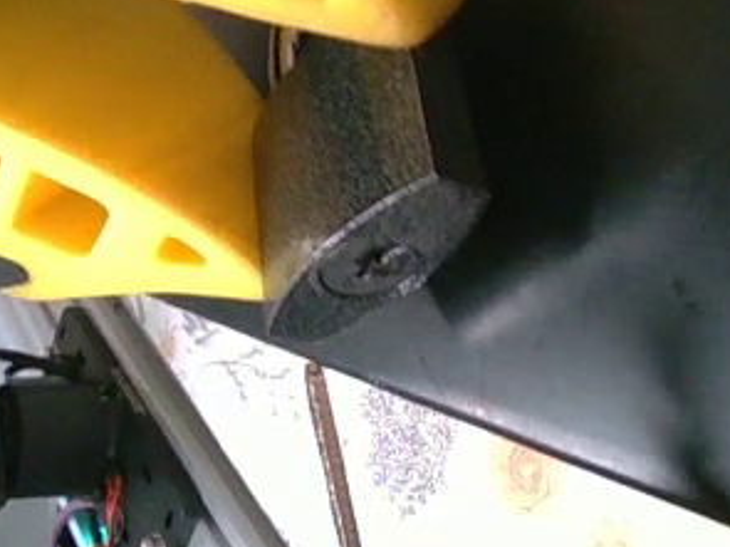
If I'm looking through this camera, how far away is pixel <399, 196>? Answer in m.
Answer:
Approximately 0.092 metres.
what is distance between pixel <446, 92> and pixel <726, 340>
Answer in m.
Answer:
Approximately 0.037 metres.
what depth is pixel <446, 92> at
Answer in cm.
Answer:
Approximately 9.5 centimetres.
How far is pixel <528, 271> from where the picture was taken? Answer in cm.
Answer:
Approximately 11.2 centimetres.
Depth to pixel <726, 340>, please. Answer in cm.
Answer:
Approximately 9.4 centimetres.
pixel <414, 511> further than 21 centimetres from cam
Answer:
Yes.
